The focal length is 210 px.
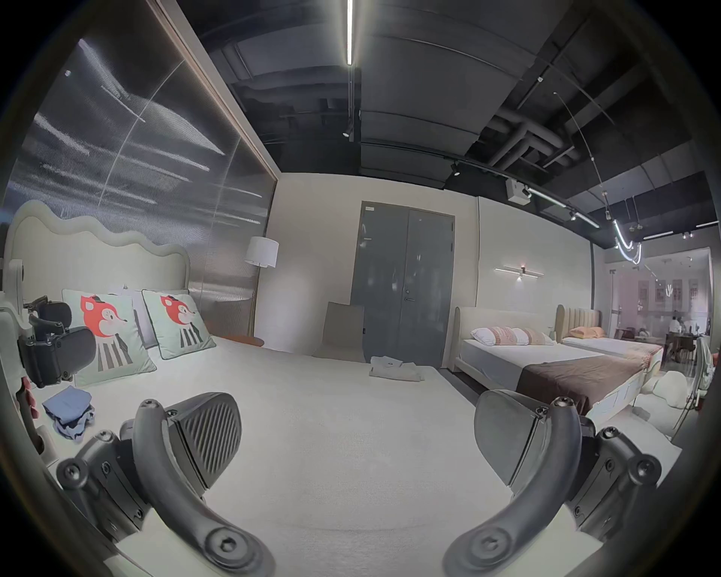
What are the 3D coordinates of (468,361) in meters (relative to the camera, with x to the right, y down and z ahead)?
(1.373, 0.909, 2.392)

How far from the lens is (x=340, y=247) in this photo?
9.662 feet

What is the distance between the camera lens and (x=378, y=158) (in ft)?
8.333

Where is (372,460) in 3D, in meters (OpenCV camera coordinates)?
(0.032, 0.449, 0.446)

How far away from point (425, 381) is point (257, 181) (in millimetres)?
2954

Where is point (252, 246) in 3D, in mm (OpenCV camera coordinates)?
(-1186, -478, 2129)

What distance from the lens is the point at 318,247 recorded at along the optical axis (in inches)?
115.33

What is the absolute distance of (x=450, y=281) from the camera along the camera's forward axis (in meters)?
2.973

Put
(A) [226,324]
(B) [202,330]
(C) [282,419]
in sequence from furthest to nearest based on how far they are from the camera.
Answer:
1. (A) [226,324]
2. (B) [202,330]
3. (C) [282,419]

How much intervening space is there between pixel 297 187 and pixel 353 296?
1881 millimetres

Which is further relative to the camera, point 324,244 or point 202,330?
point 324,244

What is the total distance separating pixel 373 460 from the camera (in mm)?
445

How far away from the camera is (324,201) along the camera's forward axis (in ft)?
9.726

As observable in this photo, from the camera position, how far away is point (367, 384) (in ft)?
3.244

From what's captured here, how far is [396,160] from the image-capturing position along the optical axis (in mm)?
2526

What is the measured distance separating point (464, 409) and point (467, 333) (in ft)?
7.216

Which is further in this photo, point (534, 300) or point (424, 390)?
point (534, 300)

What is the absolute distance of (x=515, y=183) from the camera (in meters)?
2.863

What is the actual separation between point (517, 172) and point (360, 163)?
298.8cm

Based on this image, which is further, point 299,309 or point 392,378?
point 299,309

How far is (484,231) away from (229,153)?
3648mm

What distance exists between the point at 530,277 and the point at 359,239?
3.033 meters

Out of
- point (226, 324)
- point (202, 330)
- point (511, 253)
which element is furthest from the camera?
point (511, 253)
